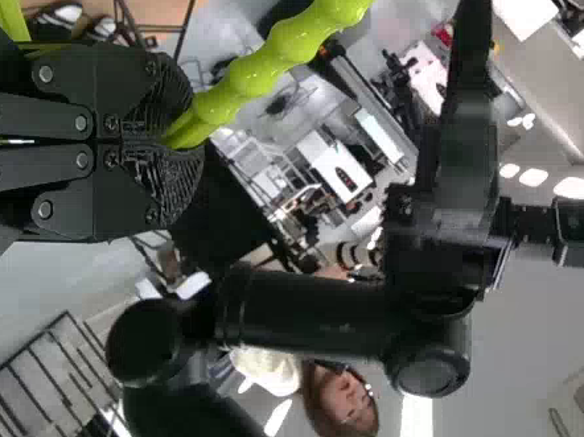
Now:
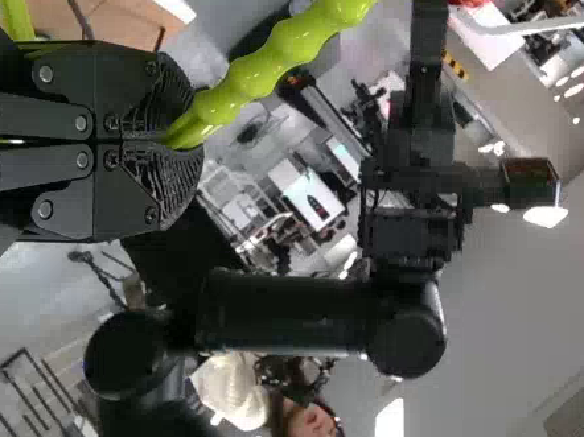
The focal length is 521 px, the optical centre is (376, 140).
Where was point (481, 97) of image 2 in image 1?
[511, 68]
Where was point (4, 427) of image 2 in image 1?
[52, 384]
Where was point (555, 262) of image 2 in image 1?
out of view
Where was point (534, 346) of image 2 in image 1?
[564, 319]
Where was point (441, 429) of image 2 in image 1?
[469, 398]
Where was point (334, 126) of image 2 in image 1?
[364, 97]
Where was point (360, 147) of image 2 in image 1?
[389, 117]
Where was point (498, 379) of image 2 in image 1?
[527, 351]
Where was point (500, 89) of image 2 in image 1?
[530, 59]
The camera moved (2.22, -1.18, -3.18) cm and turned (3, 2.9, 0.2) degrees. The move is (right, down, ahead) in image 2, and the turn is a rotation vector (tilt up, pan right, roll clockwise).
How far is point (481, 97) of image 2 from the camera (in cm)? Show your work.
Match in image 1: (511, 68)
Lens distortion: small
With the camera's turn undone = (511, 68) rotated by (-3, -2.9, -0.2) degrees = (482, 96)
Shift in x = 482 - 481 = 1 px, too small to triangulate
Estimated depth ≈ 702.5 cm
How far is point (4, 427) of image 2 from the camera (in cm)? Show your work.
Match in image 1: (52, 384)
Lens distortion: small
With the camera's turn undone = (52, 384) rotated by (-3, -2.9, -0.2) degrees = (6, 429)
Shift in x = 6 - 4 = 2 px, too small to triangulate
Estimated depth ≈ 570.3 cm
